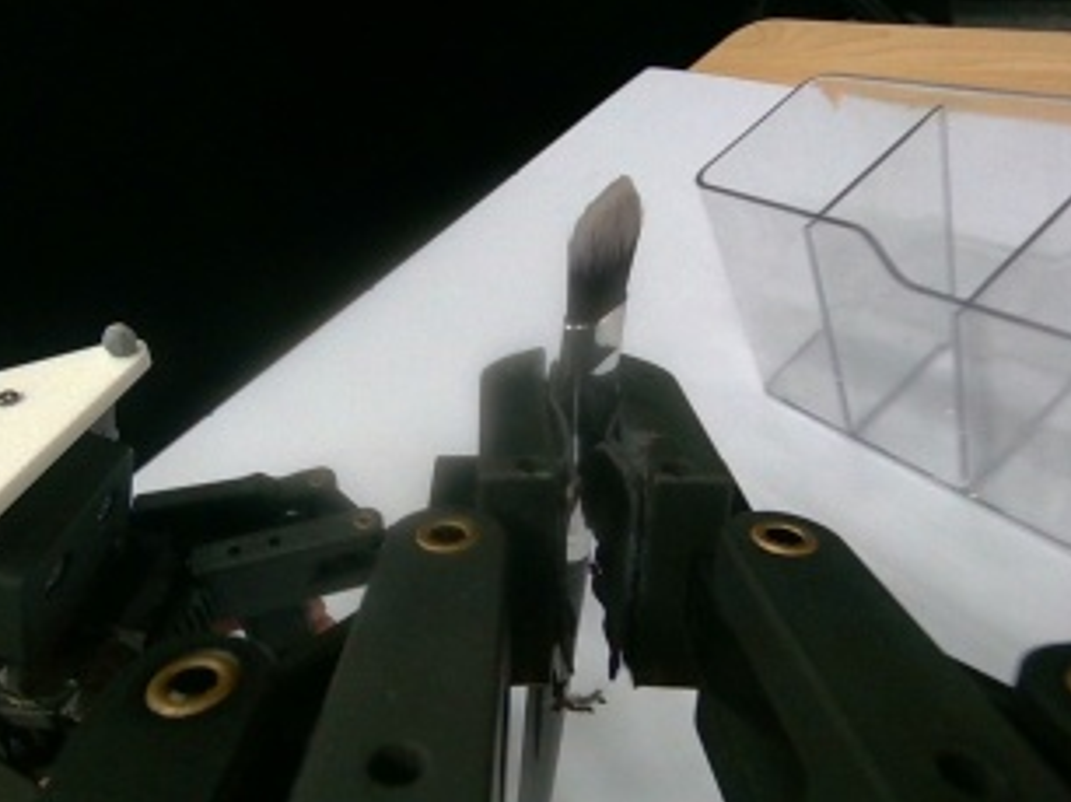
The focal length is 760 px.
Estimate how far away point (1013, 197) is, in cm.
22.1
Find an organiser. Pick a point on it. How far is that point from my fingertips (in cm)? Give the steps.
Where the fingertips would meet: pixel (556, 429), depth ≈ 11.2 cm
Organiser: pixel (978, 236), depth ≈ 23.8 cm
Ahead = object depth − fingertip depth = 23.8 − 11.2 = 12.6 cm
Right of the fingertips ≈ 14.3 cm
Down from the fingertips ≈ -5.3 cm
Distance = √(ahead² + right² + down²) = √(12.6² + 14.3² + (-5.3)²) = 19.8 cm
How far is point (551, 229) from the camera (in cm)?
44.5
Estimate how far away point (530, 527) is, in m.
0.078
